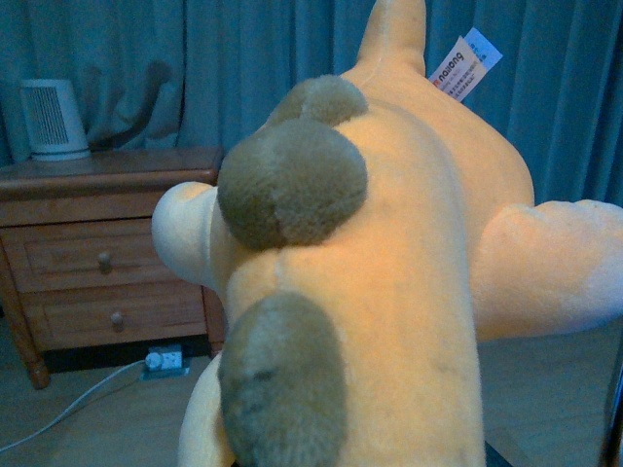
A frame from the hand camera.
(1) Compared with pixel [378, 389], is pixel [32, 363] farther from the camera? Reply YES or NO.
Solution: YES
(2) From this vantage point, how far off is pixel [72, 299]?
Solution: 86cm
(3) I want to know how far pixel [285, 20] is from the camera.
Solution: 103cm
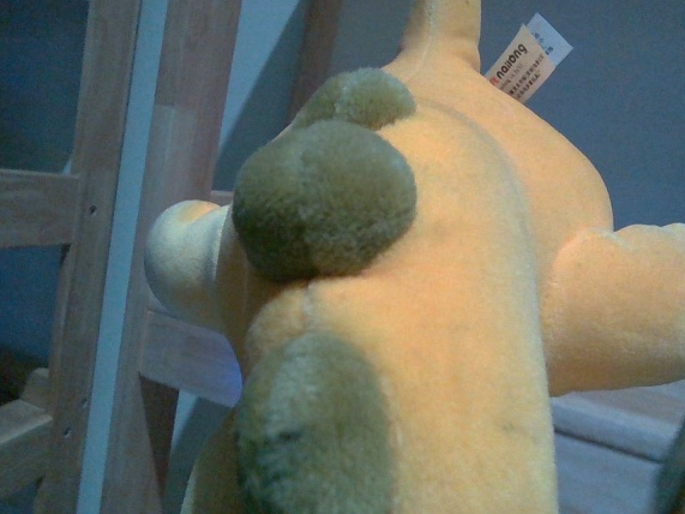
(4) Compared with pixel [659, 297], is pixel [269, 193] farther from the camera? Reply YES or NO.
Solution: NO
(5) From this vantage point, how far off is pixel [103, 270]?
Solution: 68cm
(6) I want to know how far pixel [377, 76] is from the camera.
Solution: 8cm
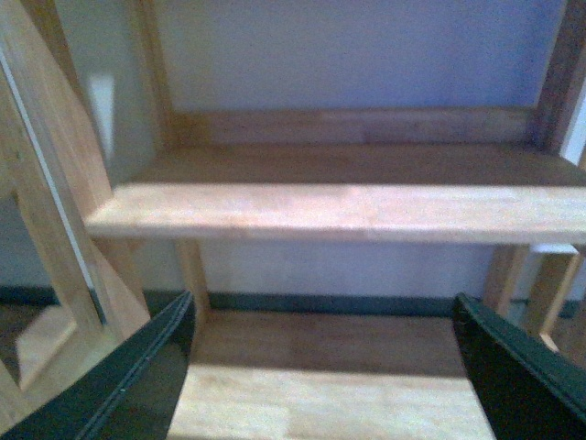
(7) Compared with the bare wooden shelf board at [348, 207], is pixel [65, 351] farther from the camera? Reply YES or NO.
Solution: YES
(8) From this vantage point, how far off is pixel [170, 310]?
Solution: 9cm
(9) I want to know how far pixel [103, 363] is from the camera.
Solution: 7cm
